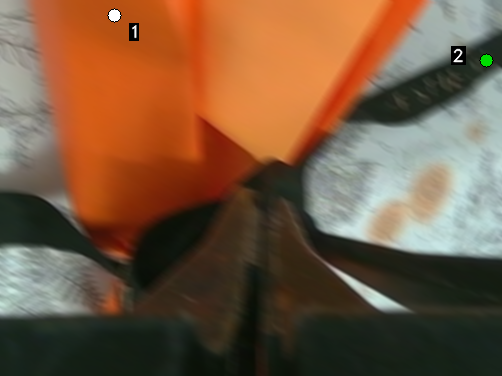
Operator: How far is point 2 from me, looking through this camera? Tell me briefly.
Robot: Around 15.7 inches.
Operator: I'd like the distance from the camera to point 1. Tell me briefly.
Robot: About 7.1 inches.
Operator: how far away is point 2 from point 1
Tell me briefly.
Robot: Approximately 11.4 inches.
